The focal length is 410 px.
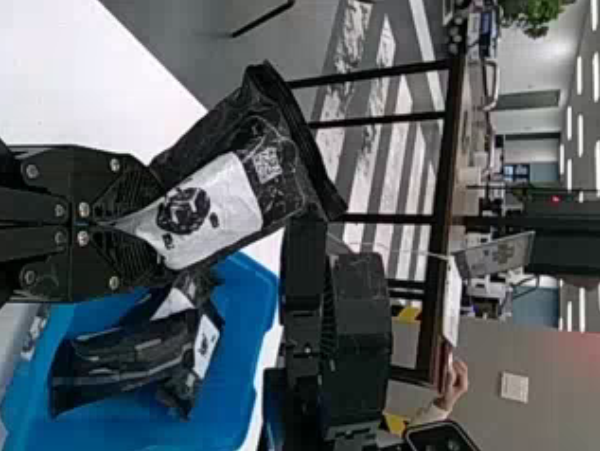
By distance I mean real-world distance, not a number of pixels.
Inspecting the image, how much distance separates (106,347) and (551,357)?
231.5cm

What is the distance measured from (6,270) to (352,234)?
3251 mm

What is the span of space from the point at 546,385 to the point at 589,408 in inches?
7.38

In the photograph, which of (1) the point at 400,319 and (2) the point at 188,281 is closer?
(2) the point at 188,281

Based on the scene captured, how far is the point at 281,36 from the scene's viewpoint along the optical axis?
7.173ft

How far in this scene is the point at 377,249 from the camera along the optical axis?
387.4cm

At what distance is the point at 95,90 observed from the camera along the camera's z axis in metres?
0.411

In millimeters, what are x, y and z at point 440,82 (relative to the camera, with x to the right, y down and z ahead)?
(2131, -2182, 6243)

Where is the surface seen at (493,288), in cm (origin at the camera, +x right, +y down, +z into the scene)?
(377.3, 124.2, 804.5)

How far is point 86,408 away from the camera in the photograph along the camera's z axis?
1.375ft

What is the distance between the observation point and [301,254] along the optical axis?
273 mm

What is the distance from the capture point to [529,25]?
782.8 centimetres

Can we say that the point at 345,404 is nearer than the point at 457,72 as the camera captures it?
Yes

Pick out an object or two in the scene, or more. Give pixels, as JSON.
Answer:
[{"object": "packet", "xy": [220, 201]}]

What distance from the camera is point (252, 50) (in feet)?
6.419

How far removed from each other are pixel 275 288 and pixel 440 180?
96.6 centimetres

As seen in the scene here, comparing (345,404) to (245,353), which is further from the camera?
(245,353)

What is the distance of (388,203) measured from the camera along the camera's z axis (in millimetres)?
4081
